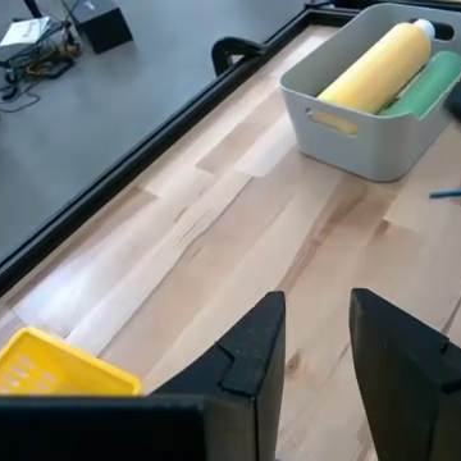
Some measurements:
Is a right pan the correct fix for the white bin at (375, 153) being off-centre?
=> yes
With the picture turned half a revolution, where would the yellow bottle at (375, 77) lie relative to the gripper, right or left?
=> left
